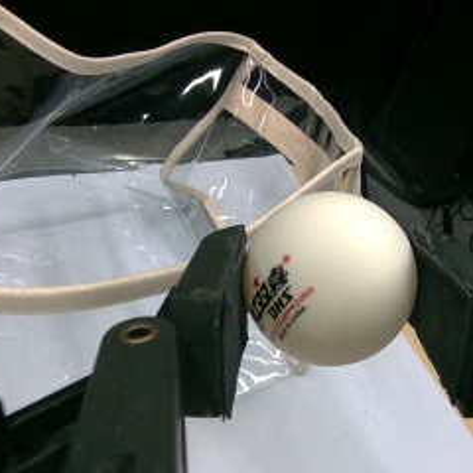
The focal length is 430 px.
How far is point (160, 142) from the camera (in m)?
0.386
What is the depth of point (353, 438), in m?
0.340
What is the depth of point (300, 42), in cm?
130.3
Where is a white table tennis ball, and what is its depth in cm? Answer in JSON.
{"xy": [330, 280], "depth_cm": 8.4}
